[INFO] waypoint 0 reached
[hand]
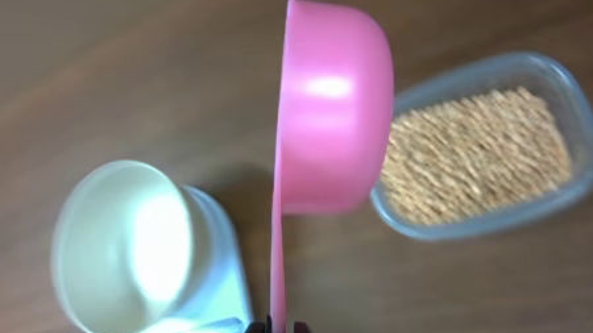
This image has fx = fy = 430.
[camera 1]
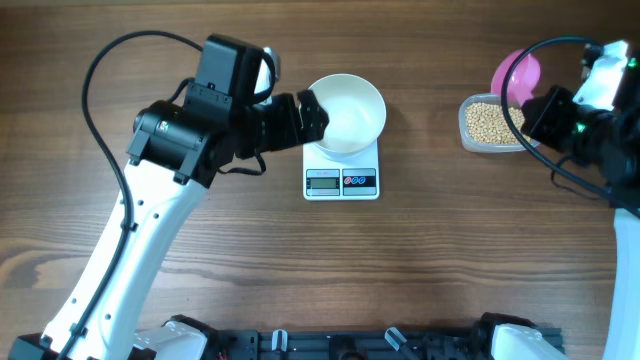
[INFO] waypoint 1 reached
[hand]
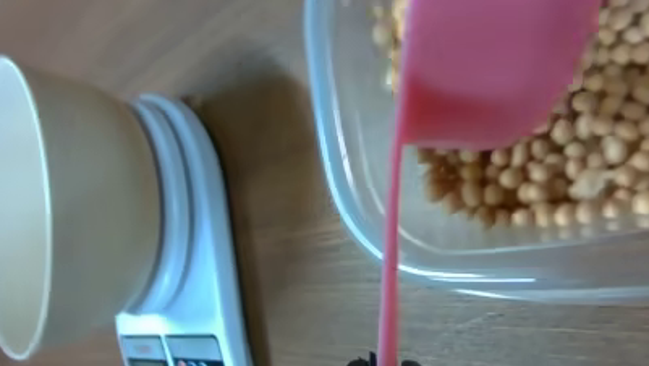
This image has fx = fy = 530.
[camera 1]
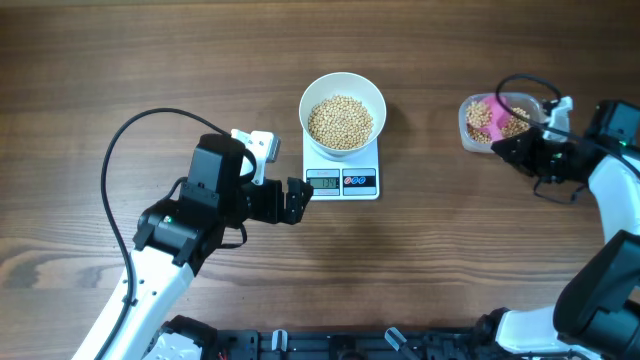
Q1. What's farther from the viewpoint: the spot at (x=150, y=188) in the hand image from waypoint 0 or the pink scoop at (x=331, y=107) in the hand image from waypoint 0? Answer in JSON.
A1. {"value": "spot at (x=150, y=188) in the hand image from waypoint 0"}

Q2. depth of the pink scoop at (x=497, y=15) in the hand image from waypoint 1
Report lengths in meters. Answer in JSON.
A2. {"value_m": 0.098}

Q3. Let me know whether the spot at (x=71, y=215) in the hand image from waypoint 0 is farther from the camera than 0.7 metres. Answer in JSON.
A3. {"value": false}

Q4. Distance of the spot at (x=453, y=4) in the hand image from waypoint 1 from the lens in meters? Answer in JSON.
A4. {"value_m": 0.098}

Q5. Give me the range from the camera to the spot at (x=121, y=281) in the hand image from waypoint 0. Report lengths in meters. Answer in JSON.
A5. {"value_m": 0.451}

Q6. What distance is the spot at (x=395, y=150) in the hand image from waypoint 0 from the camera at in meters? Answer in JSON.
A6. {"value_m": 0.351}

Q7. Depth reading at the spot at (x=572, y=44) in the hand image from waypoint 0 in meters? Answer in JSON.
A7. {"value_m": 0.379}

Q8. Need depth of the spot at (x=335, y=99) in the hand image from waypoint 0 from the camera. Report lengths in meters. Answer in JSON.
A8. {"value_m": 0.106}

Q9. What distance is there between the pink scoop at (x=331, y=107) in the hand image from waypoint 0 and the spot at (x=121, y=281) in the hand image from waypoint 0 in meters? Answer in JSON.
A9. {"value_m": 0.421}

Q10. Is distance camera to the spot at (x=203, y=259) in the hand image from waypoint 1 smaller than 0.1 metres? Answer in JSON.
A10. {"value": false}

